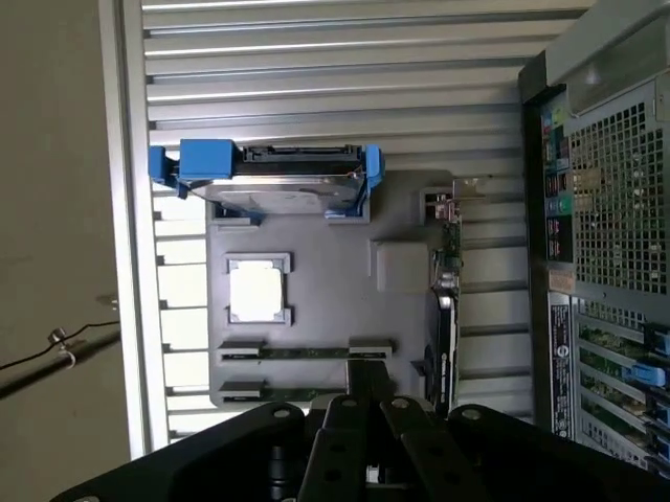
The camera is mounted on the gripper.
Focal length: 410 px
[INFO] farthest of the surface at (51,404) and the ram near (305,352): The surface at (51,404).
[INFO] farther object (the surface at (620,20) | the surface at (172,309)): The surface at (172,309).
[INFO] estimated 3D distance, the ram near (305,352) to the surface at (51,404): 1.24 m.
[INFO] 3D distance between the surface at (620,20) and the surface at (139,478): 0.30 m.
